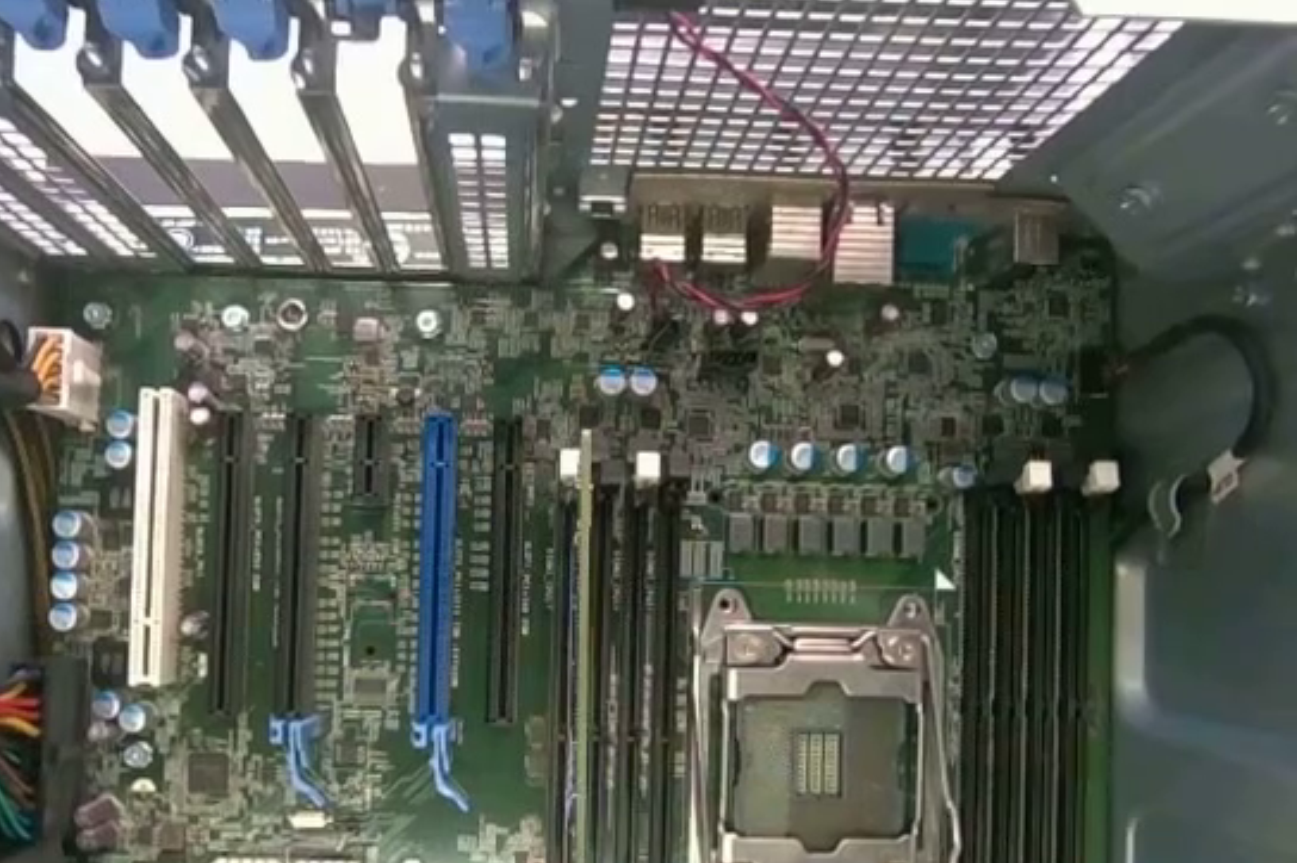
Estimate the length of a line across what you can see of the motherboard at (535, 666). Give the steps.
True span ~ 30.5 cm
Edges: (94, 666), (1107, 666)
Apparent span = 1107 - 94 = 1013 px
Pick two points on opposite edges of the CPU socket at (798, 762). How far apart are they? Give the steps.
True span ~ 7.8 cm
Edges: (690, 760), (945, 765)
Apparent span = sqrt((945 - 690)**2 + (765 - 760)**2) = 255 px
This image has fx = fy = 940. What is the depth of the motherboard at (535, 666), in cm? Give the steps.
Distance from the camera = focal length * true span / apparent span = 940 * 30.5 / 1013 = 28.3 cm
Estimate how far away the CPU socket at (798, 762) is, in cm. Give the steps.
Distance from the camera = focal length * true span / apparent span = 940 * 7.8 / 255 = 28.8 cm
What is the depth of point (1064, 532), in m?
0.28
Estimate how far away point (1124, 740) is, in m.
0.28
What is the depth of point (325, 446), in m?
0.28
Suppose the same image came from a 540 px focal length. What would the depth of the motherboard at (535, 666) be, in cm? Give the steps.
Distance from the camera = focal length * true span / apparent span = 540 * 30.5 / 1013 = 16.3 cm
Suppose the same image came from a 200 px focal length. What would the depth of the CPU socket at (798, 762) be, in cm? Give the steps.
Distance from the camera = focal length * true span / apparent span = 200 * 7.8 / 255 = 6.1 cm
